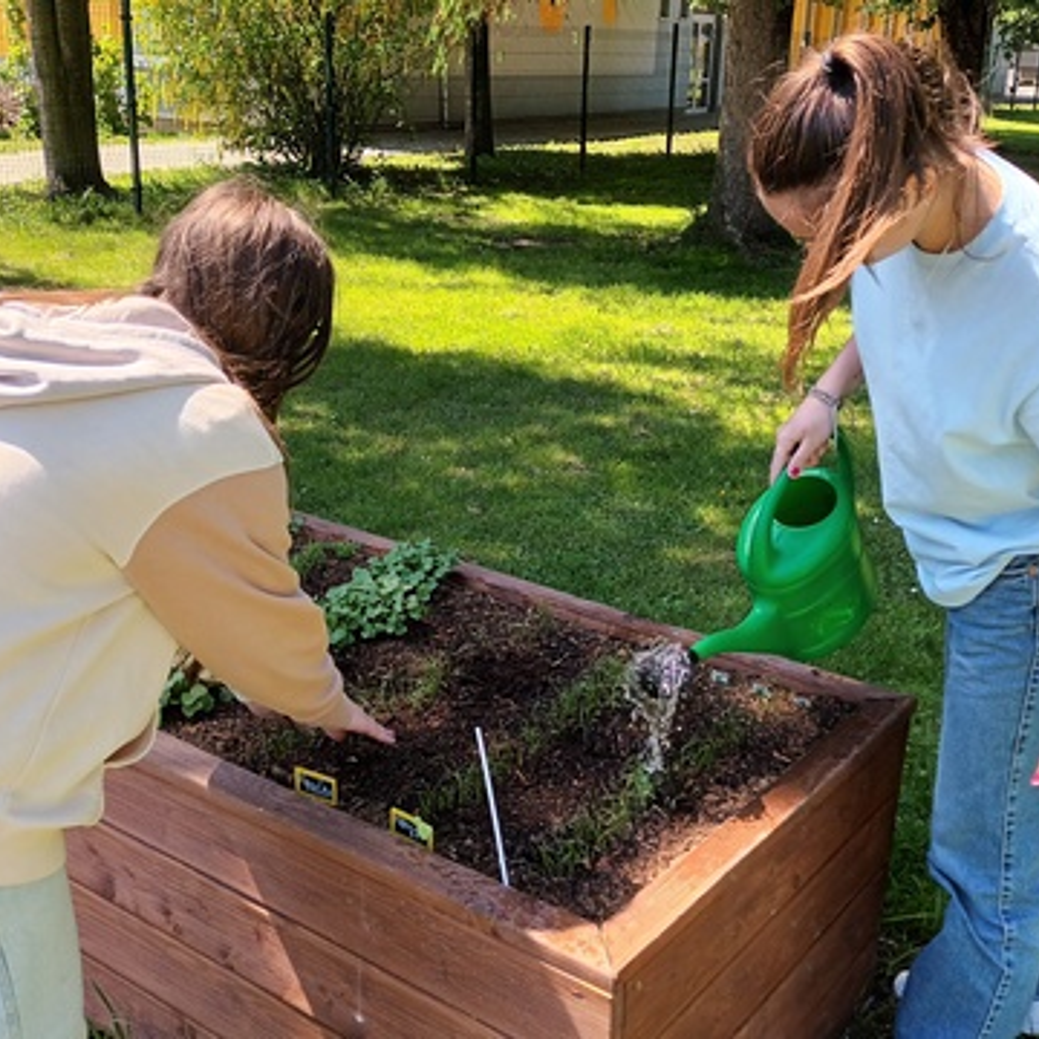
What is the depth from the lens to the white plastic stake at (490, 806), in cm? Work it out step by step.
Opposite edges: (477, 726), (507, 886)
Actual size parallel to the image plane ~ 23.5 cm
Apparent size = sqrt((507 - 477)**2 + (886 - 726)**2) = 163 px
Focal length ~ 1370 px
Depth = focal length * actual size / apparent size = 1370 * 23.5 / 163 = 197.5 cm
